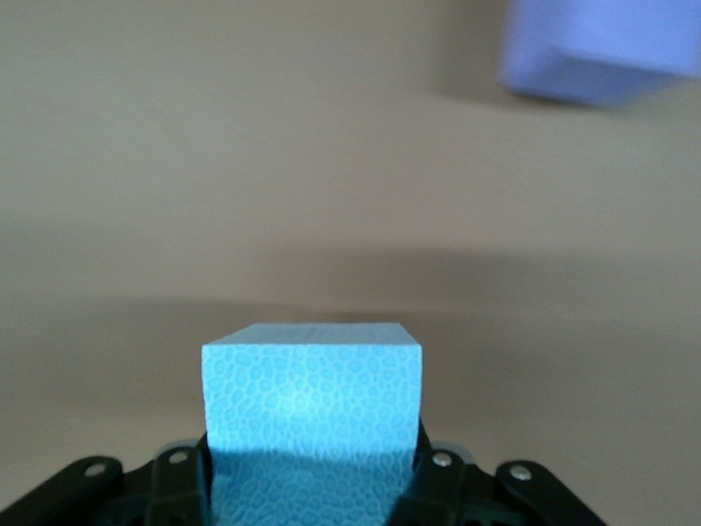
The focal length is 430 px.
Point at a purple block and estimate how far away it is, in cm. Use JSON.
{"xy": [589, 52], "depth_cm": 17.3}
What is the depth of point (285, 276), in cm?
24.2
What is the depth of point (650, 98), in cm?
23.5
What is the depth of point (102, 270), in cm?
23.7
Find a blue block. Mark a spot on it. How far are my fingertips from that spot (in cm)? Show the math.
Where the fingertips would meet: at (325, 419), depth ≈ 16.4 cm
Blue block: at (312, 404), depth ≈ 12.0 cm
Forward = object depth - fingertip depth = 12.0 - 16.4 = -4.4 cm
Right of the fingertips ≈ -0.1 cm
Down from the fingertips ≈ -2.0 cm
Distance = √(forward² + right² + down²) = √((-4.4)² + (-0.1)² + (-2.0)²) = 4.8 cm
